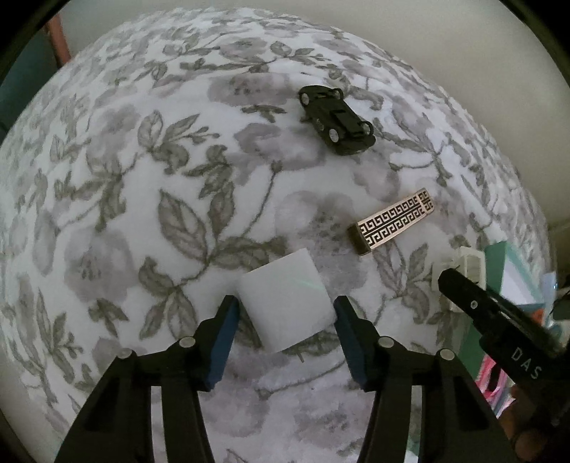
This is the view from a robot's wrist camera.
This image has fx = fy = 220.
**So is the white block @ 285,303 further from the camera than 6.2 inches, would you say? (Y/N)**
N

**The spot at 415,185 vs the spot at 360,339, which is nearer the lens?**
spot at 360,339

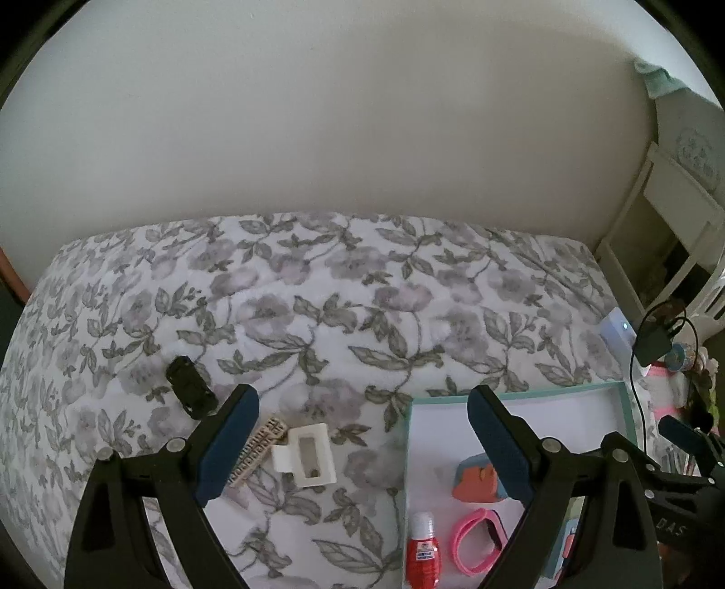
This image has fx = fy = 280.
**So is the white clip @ 305,454 further from the camera than 4 inches, would you say? (Y/N)**
Y

**The spot at 400,514 vs the spot at 500,243, which is nearer the lens?**
spot at 400,514

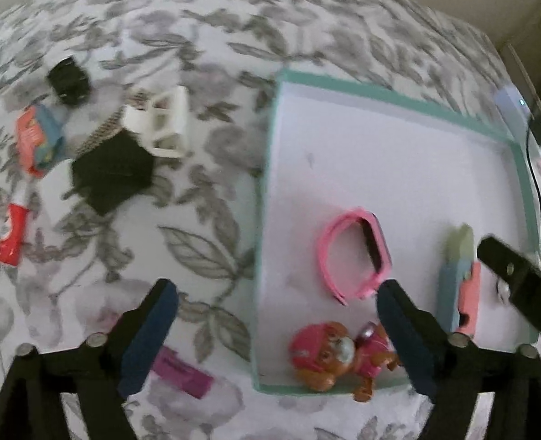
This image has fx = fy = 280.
**So is the floral cloth @ 195,30 further from the camera than 7 inches, would you say? (Y/N)**
Y

**The spot at 80,124 vs the spot at 442,72, which is nearer the lens?**
spot at 80,124

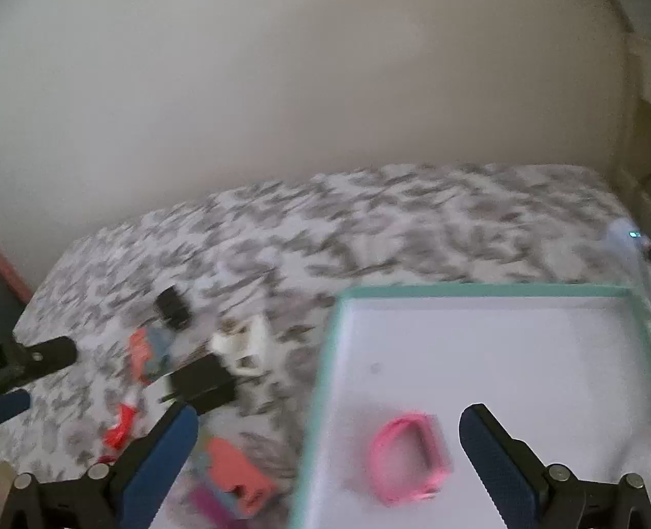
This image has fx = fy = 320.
**So is the spot at 420,114 further from the camera than 30 inches, would you say? (Y/N)**
N

**The spot at 496,452 vs the spot at 160,84, which is nearer the lens?**
spot at 496,452

